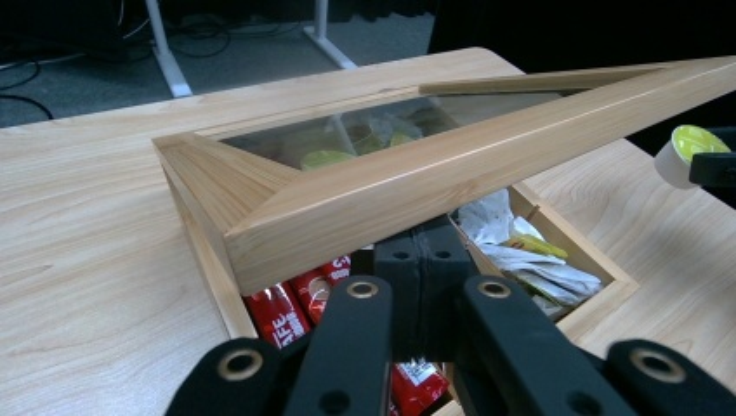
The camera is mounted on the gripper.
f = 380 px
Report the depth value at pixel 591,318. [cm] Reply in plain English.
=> The range from the camera to pixel 591,318 is 21.6cm.
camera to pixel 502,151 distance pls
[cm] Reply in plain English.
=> The estimated depth of pixel 502,151 from the camera is 9.7cm.
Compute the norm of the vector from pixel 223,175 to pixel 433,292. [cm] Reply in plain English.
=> In the real scene, pixel 223,175 and pixel 433,292 are separated by 7.4cm, point to point.
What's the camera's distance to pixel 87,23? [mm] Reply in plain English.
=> The camera is separated from pixel 87,23 by 1388mm.
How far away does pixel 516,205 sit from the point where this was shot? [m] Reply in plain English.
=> The range from the camera to pixel 516,205 is 0.280m.
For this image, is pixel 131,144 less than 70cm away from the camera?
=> Yes
